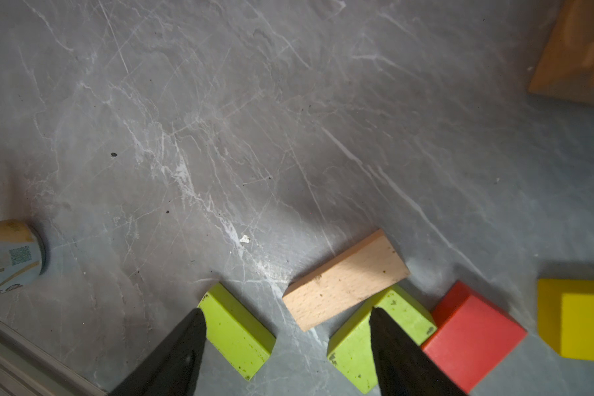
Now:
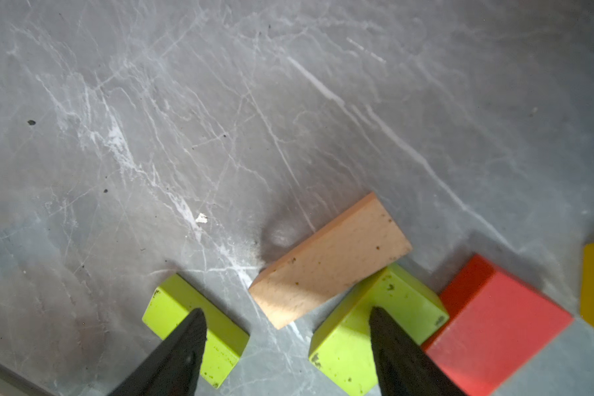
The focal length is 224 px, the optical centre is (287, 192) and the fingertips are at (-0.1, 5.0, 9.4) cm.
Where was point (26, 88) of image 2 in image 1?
[114, 129]
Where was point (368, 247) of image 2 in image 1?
[376, 271]
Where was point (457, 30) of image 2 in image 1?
[443, 122]
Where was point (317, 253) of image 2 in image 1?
[338, 273]
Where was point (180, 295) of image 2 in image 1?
[224, 300]
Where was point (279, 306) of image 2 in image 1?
[306, 313]
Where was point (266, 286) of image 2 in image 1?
[296, 296]
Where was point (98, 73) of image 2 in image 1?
[174, 123]
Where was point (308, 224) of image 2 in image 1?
[330, 249]
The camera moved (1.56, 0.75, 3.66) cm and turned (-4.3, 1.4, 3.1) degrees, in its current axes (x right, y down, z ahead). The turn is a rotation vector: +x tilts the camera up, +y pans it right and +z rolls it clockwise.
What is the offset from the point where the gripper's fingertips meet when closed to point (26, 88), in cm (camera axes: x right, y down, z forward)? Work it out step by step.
In image 1: (114, 129)
Lens distortion: small
With the camera's turn undone = (114, 129) rotated by (4.3, -1.4, -3.1) degrees = (97, 119)
Parallax in x = 97 - 26 = 71 px
Pixels from centre = 97 - 287 = -190 px
Depth = (focal length · move right - pixels from centre · move ahead) / parallax = (224 · 1.56 - (-190) · 3.66) / 71 = (349.44 - (-695.4)) / 71 = 1044.84 / 71 = 14.7 cm
Right of the camera ≈ -17.2 cm
Down from the camera ≈ -6.4 cm
Offset = (right, down, depth) - fingertips = (-17.2, -6.4, 14.7) - (-0.1, 5.0, 9.4) = (-17.1, -11.4, 5.3) cm
Between the fingers? no
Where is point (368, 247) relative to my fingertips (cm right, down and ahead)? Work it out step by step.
In image 1: (376, 271)
Lens distortion: small
With the camera's turn undone = (376, 271) rotated by (4.3, -1.4, -3.1) degrees = (371, 247)
Parallax in x = 371 - 368 = 3 px, too small to triangulate
Estimated depth ≈ 9.3 cm
Right of the camera = (x - centre x) · depth / focal length = (368 - 287) · 9.3 / 224 = 3.4 cm
Down from the camera = (y - centre y) · depth / focal length = (247 - 192) · 9.3 / 224 = 2.3 cm
Offset = (right, down, depth) - fingertips = (3.4, 2.3, 9.3) - (-0.1, 5.0, 9.4) = (3.5, -2.7, -0.1) cm
Between the fingers? no
